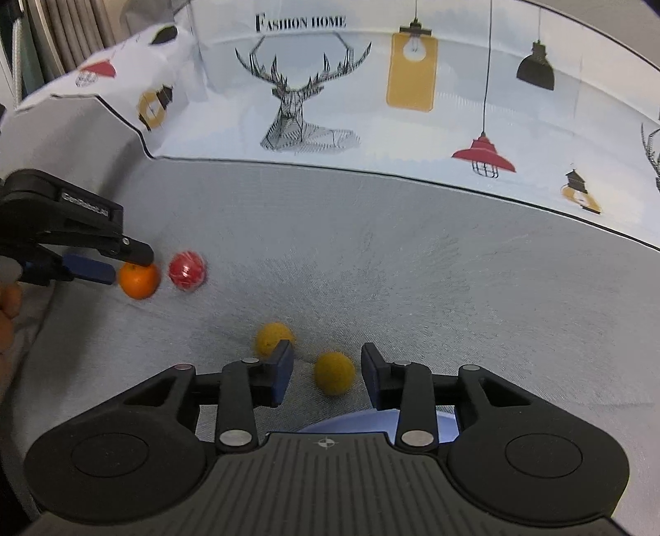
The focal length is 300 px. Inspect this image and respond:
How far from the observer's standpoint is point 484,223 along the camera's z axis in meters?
0.259

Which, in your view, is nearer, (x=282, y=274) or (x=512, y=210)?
(x=282, y=274)

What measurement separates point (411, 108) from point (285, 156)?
0.168 m

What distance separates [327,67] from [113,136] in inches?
11.30

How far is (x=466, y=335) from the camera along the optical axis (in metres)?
0.201

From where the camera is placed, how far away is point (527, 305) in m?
0.208

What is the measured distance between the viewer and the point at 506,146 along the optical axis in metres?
0.310

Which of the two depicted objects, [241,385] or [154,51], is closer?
[241,385]

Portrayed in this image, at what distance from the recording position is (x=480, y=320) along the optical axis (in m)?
0.206

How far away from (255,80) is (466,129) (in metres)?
0.297

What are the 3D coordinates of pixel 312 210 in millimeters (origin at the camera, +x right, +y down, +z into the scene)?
(-12, -60, 282)

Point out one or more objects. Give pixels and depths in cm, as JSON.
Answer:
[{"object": "yellow fruit", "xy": [335, 373], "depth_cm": 18.3}]

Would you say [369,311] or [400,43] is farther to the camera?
[400,43]

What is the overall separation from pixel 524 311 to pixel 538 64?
0.319 m

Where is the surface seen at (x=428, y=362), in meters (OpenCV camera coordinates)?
(0.068, 0.057, 0.194)

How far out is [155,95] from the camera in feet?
1.054

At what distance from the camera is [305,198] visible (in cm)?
29.2

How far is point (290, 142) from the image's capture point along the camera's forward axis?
13.78 inches
